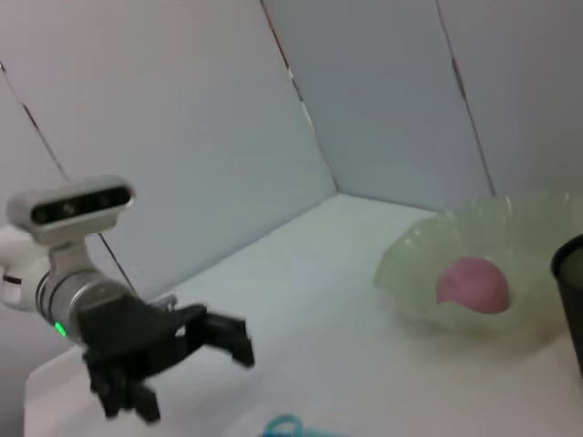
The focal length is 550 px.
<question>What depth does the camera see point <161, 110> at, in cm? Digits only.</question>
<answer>86</answer>
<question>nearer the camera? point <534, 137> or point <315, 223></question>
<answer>point <534, 137></answer>
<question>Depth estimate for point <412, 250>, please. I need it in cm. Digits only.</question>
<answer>59</answer>
